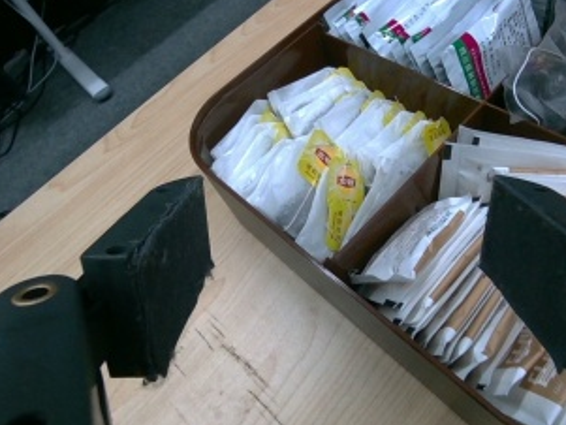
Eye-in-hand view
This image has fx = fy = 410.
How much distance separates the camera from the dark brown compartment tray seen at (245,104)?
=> 26.7 centimetres
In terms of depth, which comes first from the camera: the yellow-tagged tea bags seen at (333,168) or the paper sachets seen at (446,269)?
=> the paper sachets
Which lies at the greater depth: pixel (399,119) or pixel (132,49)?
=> pixel (132,49)
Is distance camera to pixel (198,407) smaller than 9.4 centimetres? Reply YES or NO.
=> NO
